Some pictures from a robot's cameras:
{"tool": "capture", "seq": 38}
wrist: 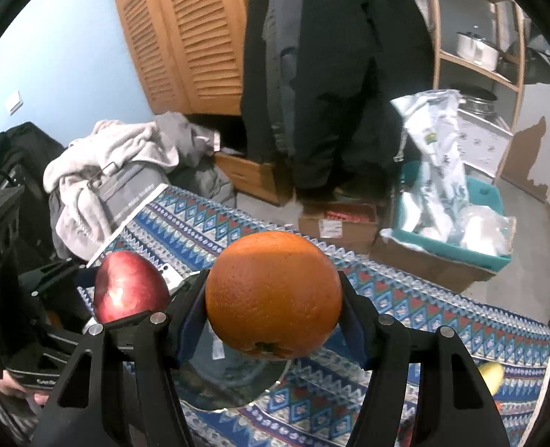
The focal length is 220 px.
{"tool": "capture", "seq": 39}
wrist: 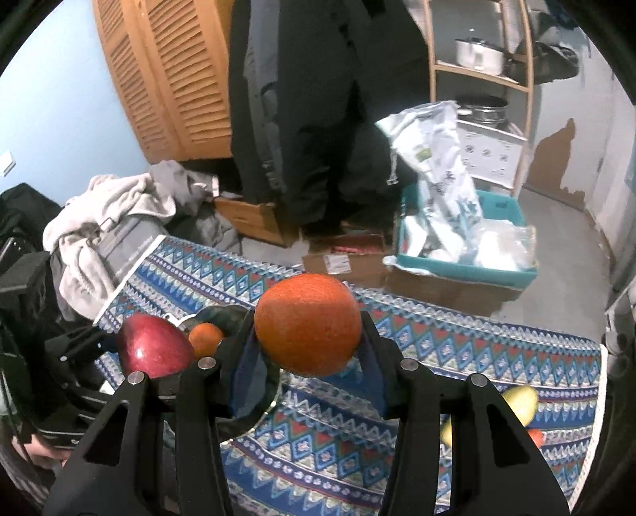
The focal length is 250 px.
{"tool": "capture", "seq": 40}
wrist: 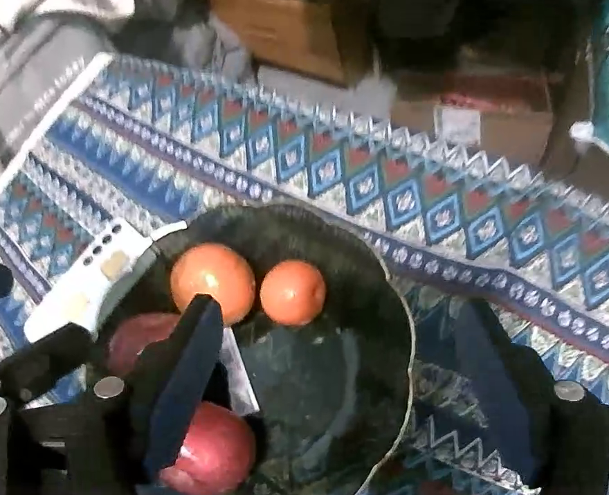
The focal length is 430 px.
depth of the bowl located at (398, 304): 26 centimetres
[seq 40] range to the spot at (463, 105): 63 centimetres
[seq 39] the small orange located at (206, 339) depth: 36 centimetres
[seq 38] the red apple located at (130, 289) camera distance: 13 centimetres
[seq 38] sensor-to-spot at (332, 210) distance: 79 centimetres
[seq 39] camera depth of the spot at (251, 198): 71 centimetres
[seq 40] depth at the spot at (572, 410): 7 centimetres
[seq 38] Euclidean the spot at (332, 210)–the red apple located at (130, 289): 74 centimetres
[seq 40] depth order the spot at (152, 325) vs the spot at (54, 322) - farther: the spot at (54, 322)
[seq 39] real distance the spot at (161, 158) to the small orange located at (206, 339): 99 centimetres
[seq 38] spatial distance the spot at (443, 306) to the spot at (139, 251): 65 centimetres
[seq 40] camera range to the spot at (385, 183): 34 centimetres
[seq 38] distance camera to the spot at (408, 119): 35 centimetres
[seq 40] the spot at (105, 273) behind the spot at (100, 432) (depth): 30 centimetres
